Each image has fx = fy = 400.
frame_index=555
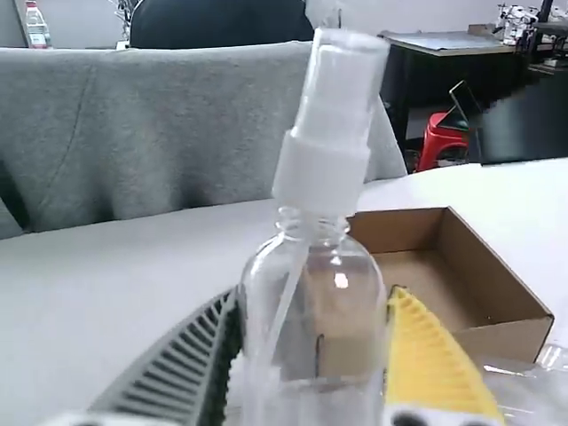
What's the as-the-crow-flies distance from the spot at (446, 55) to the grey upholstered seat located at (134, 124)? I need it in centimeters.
Around 160.1 centimetres.
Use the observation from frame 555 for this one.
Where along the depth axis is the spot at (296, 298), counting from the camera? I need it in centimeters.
Roughly 10.2 centimetres from the viewpoint.
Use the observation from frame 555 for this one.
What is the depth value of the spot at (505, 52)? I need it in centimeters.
The spot at (505, 52) sits about 172.2 centimetres away.
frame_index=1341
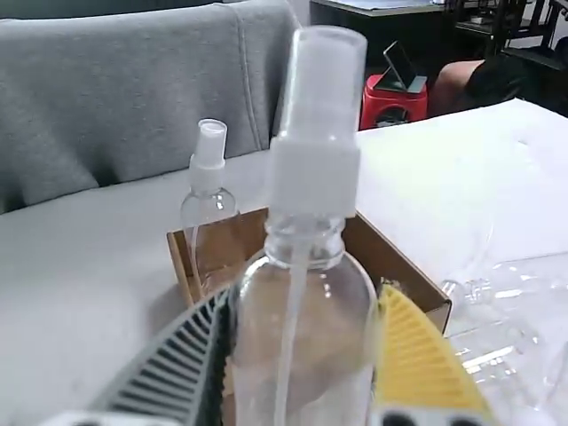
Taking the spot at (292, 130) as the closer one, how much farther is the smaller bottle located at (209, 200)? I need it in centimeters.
Estimated 18.7 centimetres.
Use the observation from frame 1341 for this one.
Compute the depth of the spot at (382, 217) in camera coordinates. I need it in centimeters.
The camera is 42.9 centimetres from the spot at (382, 217).
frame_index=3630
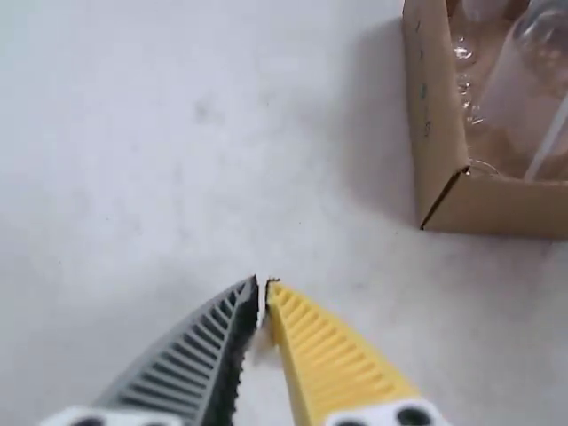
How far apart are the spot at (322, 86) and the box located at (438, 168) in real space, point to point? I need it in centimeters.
My estimate is 9.0 centimetres.
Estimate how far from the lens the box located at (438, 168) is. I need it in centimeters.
I'd estimate 16.0 centimetres.
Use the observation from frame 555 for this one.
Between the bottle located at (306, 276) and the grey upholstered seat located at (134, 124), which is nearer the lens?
The nearer one is the bottle.
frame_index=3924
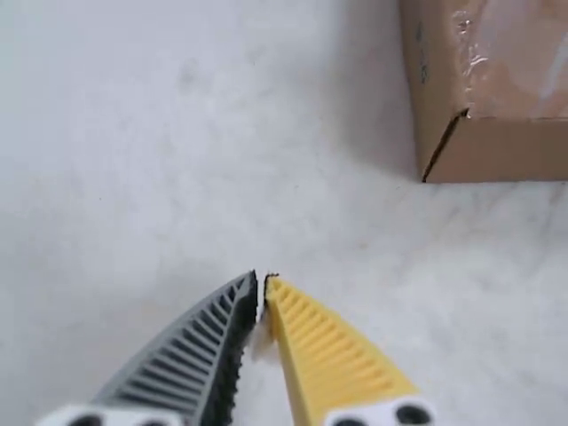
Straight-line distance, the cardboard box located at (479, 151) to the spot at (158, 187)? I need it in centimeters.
I'd say 13.7 centimetres.
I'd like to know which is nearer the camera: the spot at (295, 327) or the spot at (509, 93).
The closer one is the spot at (295, 327).
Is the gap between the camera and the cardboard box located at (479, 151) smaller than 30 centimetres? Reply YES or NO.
YES
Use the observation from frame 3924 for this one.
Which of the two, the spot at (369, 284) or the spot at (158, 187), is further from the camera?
The spot at (158, 187) is more distant.
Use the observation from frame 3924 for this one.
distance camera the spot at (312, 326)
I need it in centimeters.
Estimated at 10.8 centimetres.
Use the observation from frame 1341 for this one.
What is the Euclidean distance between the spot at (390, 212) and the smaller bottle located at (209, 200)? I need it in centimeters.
Roughly 23.2 centimetres in a straight line.
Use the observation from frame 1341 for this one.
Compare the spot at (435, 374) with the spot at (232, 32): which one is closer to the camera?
The spot at (435, 374) is in front.
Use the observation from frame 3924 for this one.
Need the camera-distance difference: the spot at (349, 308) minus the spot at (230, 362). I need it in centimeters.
6.0 centimetres behind.
